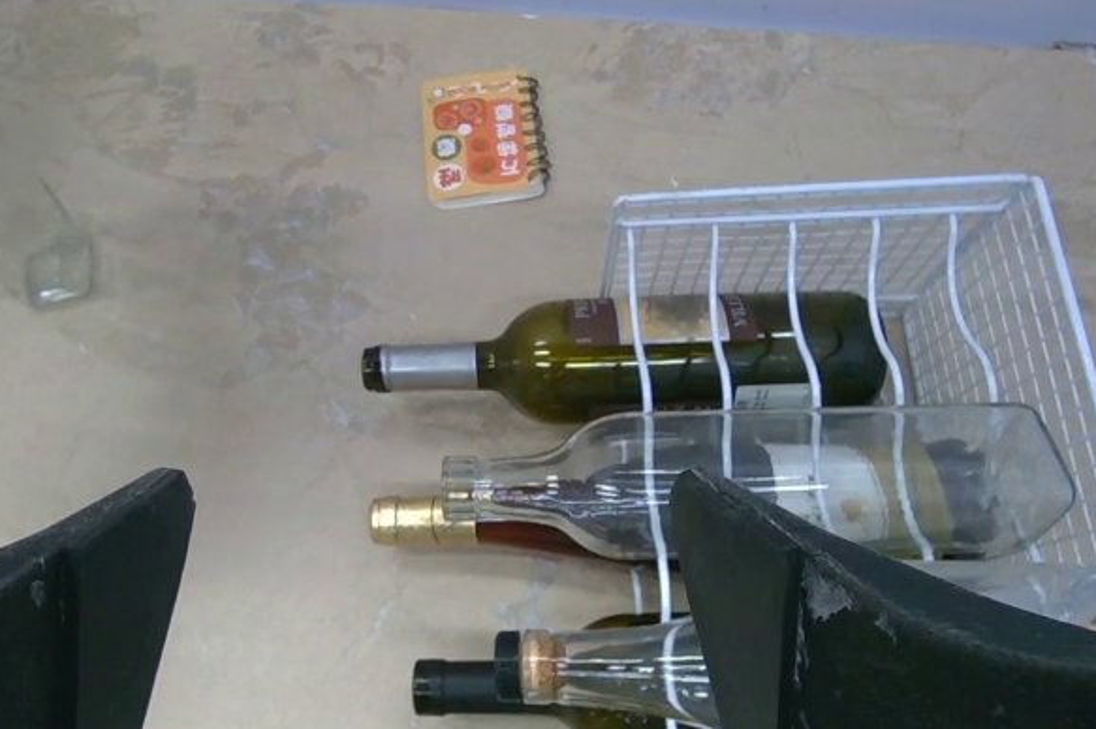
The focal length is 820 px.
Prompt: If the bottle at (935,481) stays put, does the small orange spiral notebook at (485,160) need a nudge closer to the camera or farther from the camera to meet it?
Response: closer

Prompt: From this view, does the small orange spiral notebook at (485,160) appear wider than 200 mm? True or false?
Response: false

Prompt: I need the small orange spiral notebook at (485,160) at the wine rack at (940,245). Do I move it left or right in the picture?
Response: right

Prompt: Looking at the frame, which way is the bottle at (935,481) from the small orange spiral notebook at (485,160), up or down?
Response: down

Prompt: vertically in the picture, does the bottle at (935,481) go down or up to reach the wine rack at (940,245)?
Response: up

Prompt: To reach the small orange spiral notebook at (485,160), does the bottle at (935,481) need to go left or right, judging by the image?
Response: left

